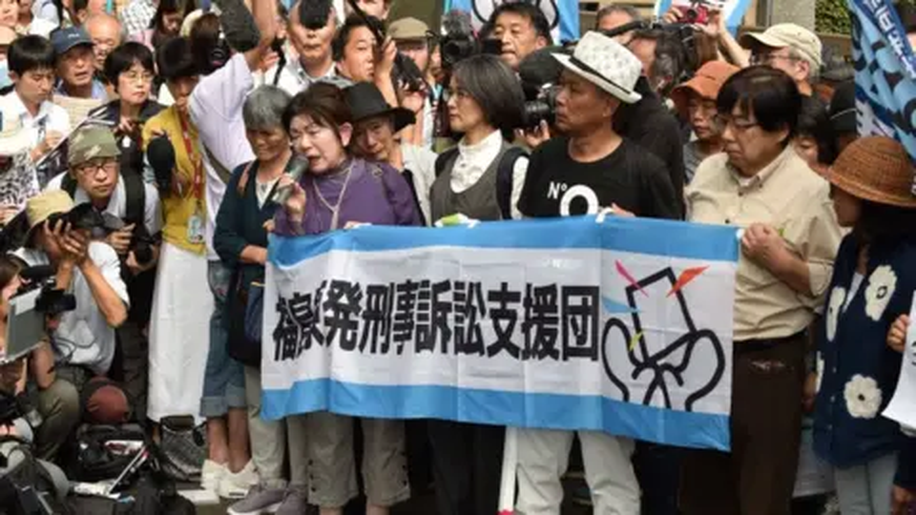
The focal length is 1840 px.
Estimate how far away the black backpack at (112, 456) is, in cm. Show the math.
Edges: (71, 446), (145, 446)
Physical size ≈ 35.3 cm
Size in the image = 145 − 71 = 74 px
Distance from the camera = focal length × physical size ÷ size in the image = 1840 × 35.3 ÷ 74 = 877.7 cm
